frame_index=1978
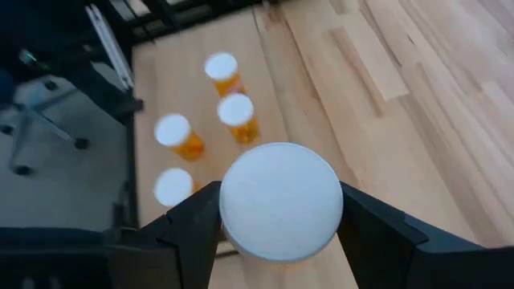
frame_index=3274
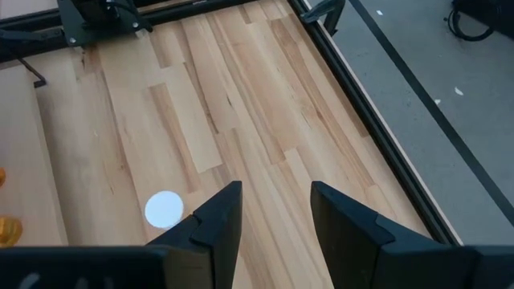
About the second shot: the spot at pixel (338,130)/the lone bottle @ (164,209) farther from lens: The spot at pixel (338,130)
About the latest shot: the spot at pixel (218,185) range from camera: 40cm
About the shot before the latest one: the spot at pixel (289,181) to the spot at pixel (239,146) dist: 29cm
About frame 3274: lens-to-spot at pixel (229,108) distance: 45cm
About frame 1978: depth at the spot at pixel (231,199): 9cm
